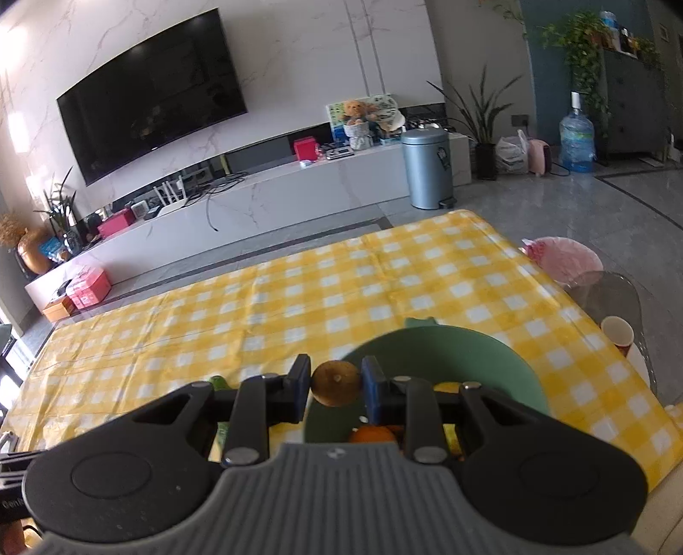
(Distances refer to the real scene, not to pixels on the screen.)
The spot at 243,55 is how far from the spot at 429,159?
Approximately 1.21 m
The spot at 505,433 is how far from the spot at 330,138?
Approximately 2.00 m
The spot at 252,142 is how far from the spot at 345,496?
Approximately 1.99 m
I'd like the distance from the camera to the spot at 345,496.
Approximately 0.04 m
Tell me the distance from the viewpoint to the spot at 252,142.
Approximately 1.77 m
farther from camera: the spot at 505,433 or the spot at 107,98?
The spot at 107,98
